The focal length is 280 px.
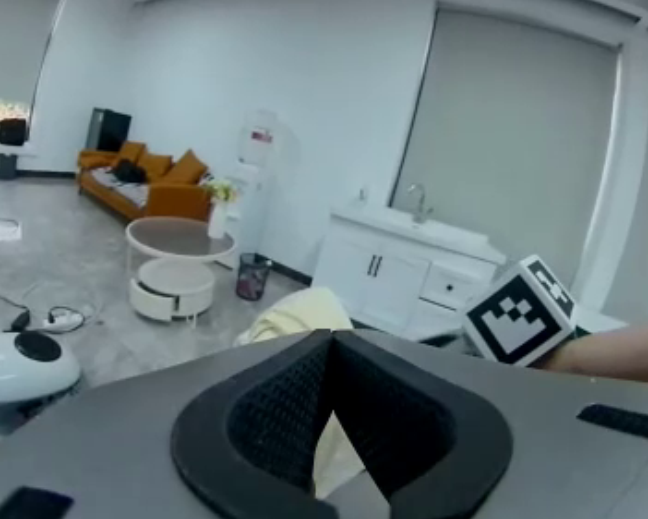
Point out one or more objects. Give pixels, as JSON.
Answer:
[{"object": "garment", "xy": [305, 314]}]

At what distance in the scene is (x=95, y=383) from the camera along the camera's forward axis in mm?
925

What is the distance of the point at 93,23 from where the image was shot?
2.107 metres

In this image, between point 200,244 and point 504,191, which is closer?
point 200,244

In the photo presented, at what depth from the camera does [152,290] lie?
4.418 ft

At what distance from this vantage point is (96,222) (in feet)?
7.002

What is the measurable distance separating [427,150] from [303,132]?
983mm

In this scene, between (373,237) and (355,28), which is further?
(355,28)

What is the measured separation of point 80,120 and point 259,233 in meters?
3.045

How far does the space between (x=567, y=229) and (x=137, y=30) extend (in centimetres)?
523.6

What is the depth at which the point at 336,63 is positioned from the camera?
6.042ft

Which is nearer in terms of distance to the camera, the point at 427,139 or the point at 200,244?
the point at 200,244

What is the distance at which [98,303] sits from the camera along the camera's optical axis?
1.318m

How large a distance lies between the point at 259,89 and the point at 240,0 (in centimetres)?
110.3

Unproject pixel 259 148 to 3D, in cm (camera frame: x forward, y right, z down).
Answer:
(200.9, -50.8, -84.6)

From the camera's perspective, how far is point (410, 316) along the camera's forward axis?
1.590 metres

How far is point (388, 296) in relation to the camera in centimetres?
160.8

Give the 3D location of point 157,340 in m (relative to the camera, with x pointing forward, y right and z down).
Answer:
(1.283, -0.806, 0.428)
